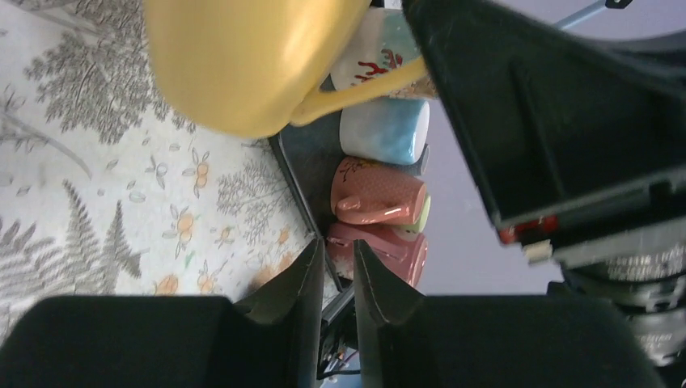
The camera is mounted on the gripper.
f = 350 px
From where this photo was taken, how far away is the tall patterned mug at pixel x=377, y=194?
0.410 m

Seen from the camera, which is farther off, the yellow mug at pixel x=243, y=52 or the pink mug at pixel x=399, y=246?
The pink mug

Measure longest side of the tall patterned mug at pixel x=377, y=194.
0.111 m

